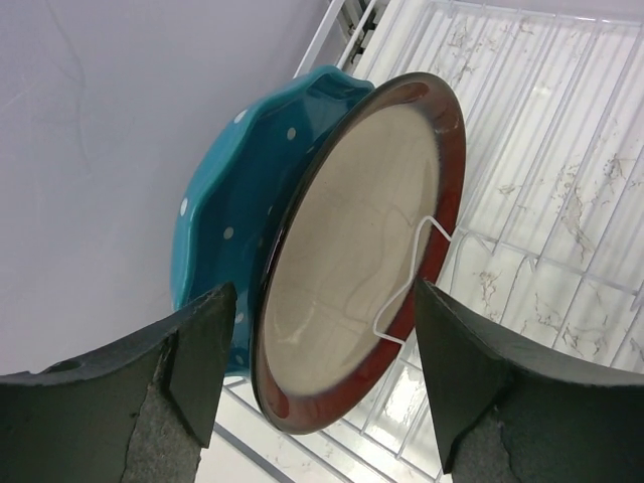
depth of the dish rack near (546, 254) = 29.3 cm.
the dish rack near (546, 254) side relative to gripper (left/right) = Right.
